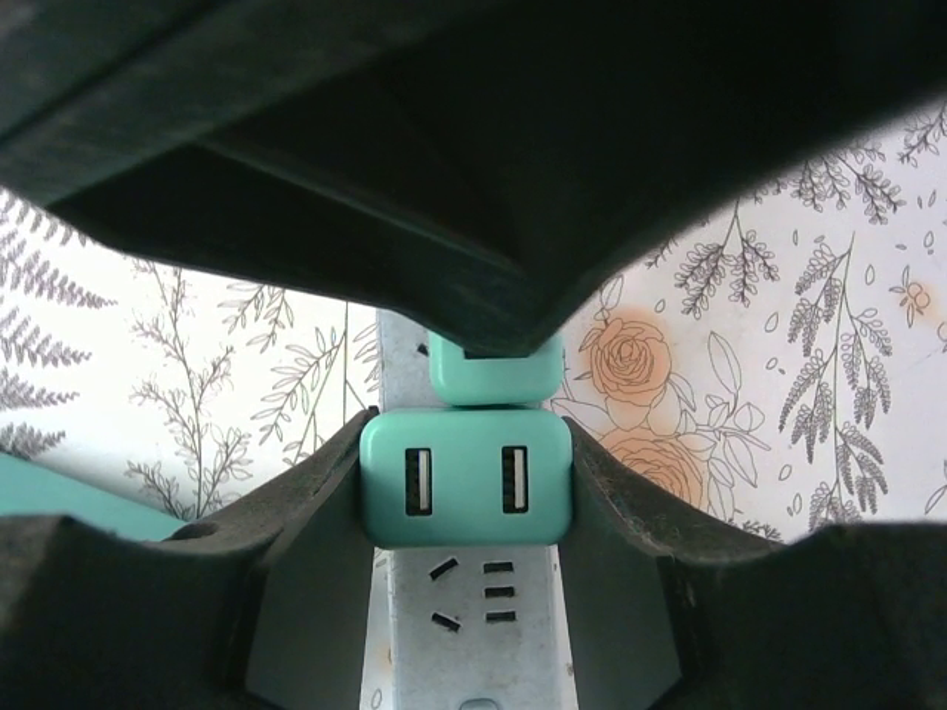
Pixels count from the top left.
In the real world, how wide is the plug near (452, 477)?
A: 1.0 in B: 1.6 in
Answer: A: 1.0 in
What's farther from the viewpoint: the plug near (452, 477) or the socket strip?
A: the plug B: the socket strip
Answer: B: the socket strip
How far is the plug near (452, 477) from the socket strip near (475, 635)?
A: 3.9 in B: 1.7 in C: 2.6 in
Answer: C: 2.6 in
